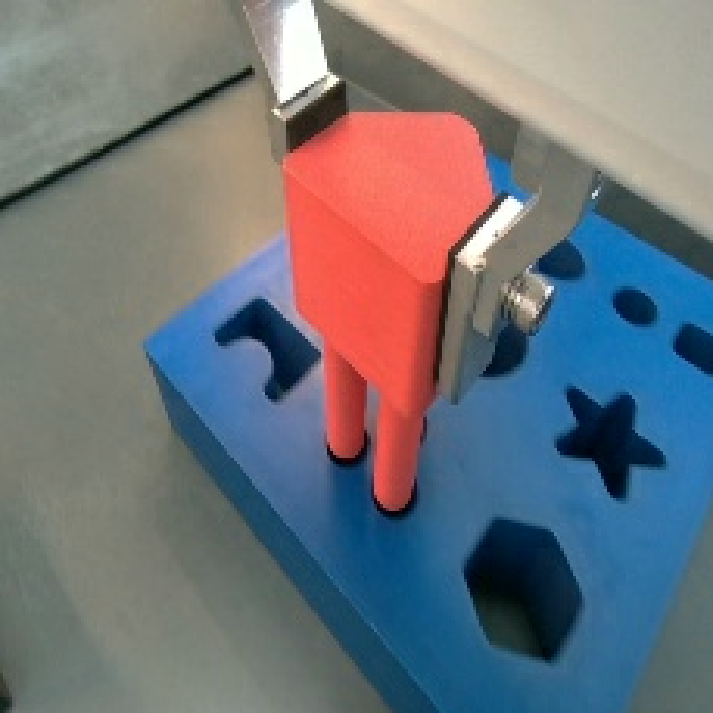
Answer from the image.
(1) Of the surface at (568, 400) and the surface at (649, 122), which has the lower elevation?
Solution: The surface at (568, 400) is lower.
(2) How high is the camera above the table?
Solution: The camera is at 21.8 cm.
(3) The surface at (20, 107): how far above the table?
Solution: It's 3.5 cm up.
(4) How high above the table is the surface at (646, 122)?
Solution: It's 18.6 cm up.
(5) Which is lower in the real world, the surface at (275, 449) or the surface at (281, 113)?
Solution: The surface at (275, 449) is lower.
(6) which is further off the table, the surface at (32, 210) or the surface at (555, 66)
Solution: The surface at (555, 66) is higher.
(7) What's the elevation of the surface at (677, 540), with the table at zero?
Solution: Its height is 4.9 cm.
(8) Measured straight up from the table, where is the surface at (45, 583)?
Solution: It's 0.0 cm up.
